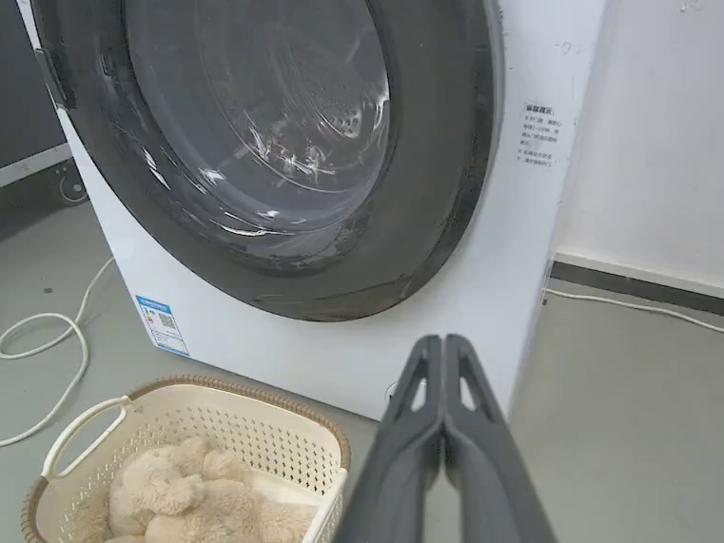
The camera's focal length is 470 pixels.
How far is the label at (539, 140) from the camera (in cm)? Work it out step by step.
True size ≈ 4.5 cm
Endpoints: (536, 165), (544, 106)
Size in the image = √((544 − 536)² + (165 − 106)²) = 60 px
Depth = focal length × true size ÷ size in the image = 470 × 4.5 ÷ 60 = 35.2 cm
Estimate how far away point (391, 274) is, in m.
0.460
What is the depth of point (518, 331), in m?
0.504
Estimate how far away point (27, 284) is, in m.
0.988
